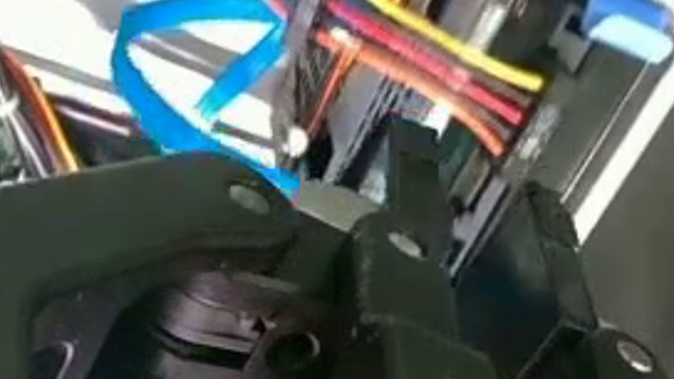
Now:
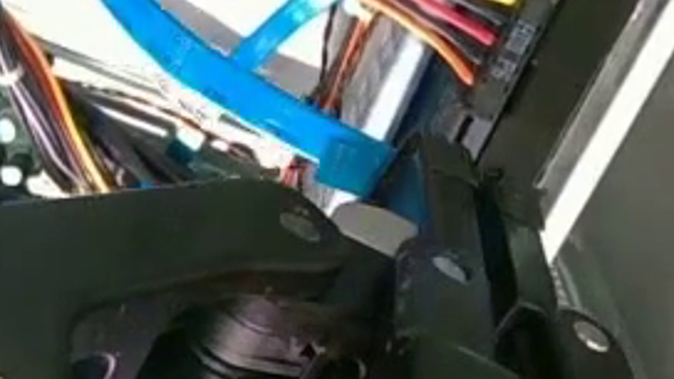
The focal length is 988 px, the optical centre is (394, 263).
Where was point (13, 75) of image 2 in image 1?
[10, 105]
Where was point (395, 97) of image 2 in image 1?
hidden
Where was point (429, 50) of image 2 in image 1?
[457, 118]
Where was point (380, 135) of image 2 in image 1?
hidden
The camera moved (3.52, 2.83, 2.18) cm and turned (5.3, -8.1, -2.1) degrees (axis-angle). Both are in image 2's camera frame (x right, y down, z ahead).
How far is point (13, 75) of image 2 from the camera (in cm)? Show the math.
Same point in image 1: (10, 105)
Lens distortion: small
Corrected for the turn = (10, 105) rotated by (-5.3, 8.1, 2.1) degrees = (171, 192)
Parallax in x = 171 - 13 = 158 px
Pixels from centre = 171 - 394 = -223 px
Depth = (focal length * move right - pixels from centre * move ahead) / parallax = (988 * 3.52 - (-223) * 2.18) / 158 = (3477.76 - (-486.14)) / 158 = 3963.9 / 158 = 25.1 cm
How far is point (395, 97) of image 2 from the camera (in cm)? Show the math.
Same point in image 1: hidden, so can't triangulate
Depth by eye ≈ 18.4 cm
